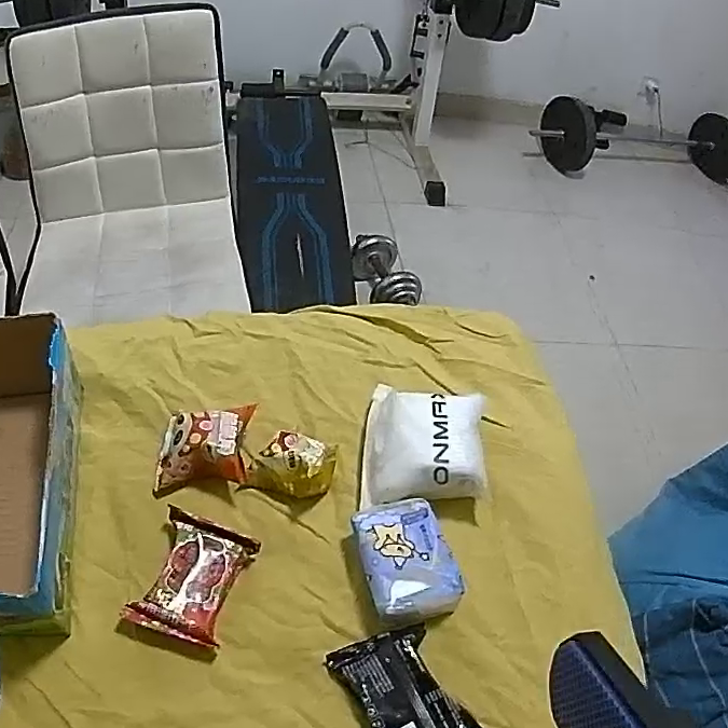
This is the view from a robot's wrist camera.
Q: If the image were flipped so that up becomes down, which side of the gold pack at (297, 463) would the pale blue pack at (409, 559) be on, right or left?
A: right
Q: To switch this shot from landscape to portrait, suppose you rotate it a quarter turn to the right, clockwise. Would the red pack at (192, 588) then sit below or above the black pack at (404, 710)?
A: above
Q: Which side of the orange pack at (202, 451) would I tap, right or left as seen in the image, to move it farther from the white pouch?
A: right
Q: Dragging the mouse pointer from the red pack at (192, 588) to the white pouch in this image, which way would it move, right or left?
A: right
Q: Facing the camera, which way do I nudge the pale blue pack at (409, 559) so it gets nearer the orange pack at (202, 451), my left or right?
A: right
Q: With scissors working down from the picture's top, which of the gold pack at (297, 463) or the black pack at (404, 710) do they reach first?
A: the gold pack
